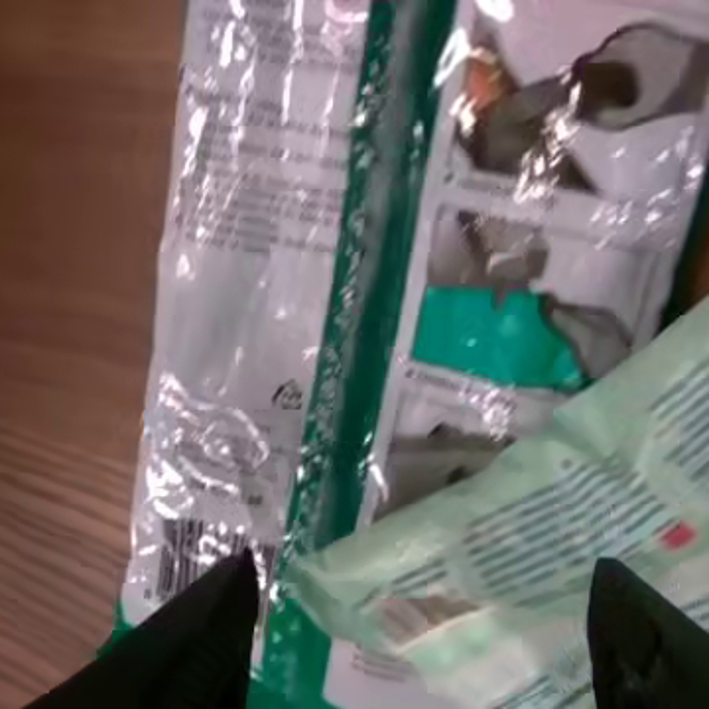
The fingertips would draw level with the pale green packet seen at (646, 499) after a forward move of 30 mm.
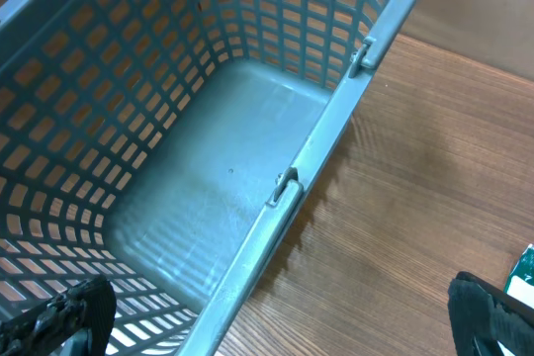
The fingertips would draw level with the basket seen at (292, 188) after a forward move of 98 mm.
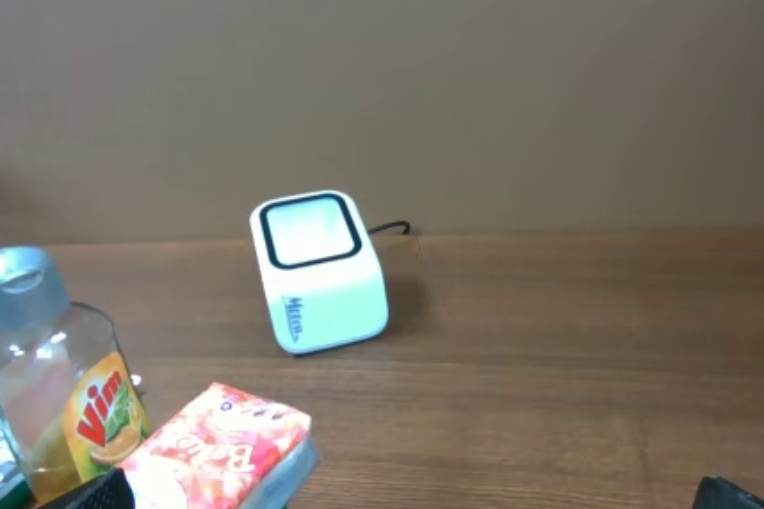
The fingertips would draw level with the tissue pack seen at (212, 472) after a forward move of 74 mm.
